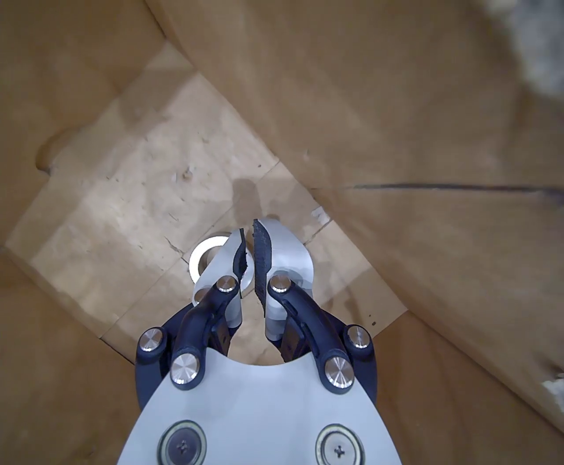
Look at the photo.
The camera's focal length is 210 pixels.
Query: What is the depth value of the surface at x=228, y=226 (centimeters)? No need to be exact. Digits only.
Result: 44
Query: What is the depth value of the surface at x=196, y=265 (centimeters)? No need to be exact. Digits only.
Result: 40
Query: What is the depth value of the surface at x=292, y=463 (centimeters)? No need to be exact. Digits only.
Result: 5
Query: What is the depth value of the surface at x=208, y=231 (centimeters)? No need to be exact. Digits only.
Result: 45
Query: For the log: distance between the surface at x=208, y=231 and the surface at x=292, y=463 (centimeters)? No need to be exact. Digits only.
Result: 42
